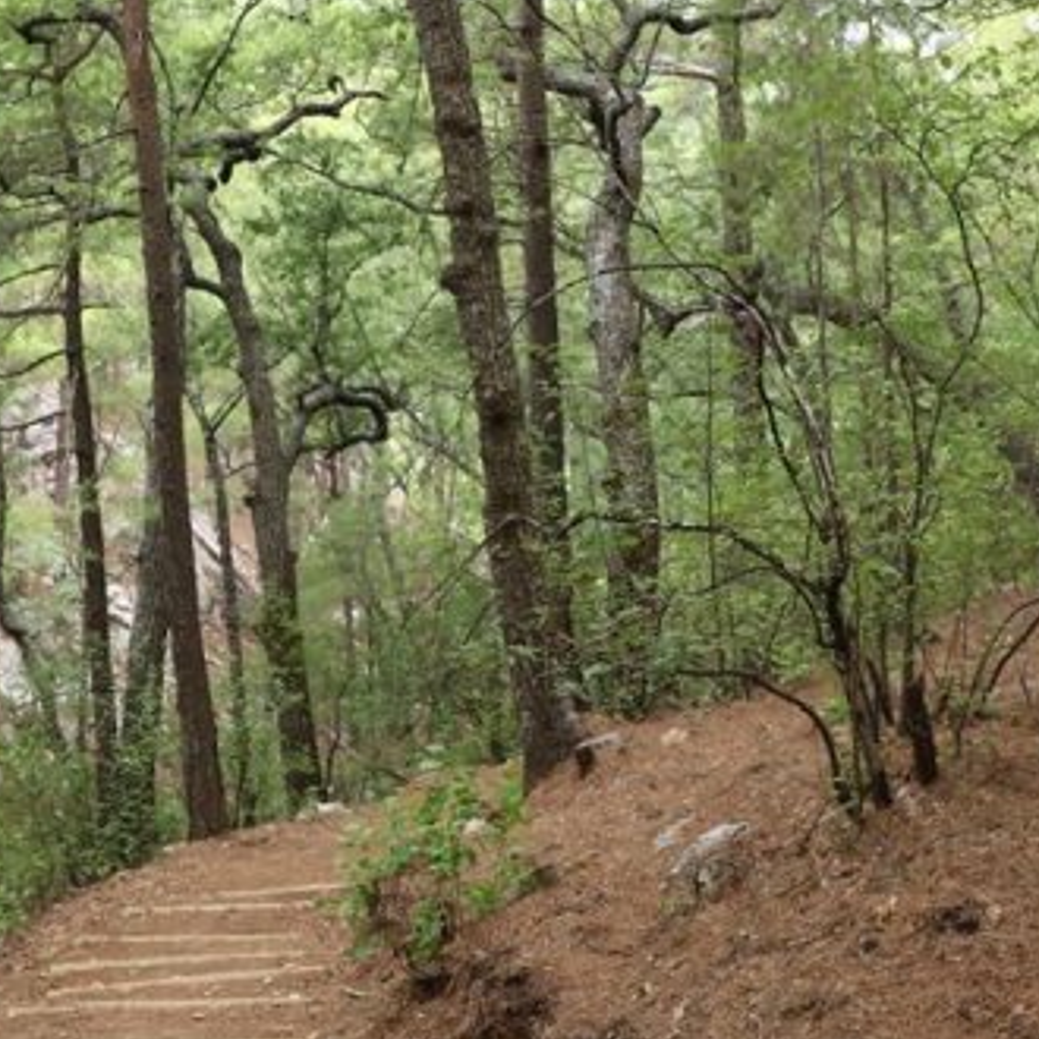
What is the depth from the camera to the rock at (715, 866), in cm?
510.5
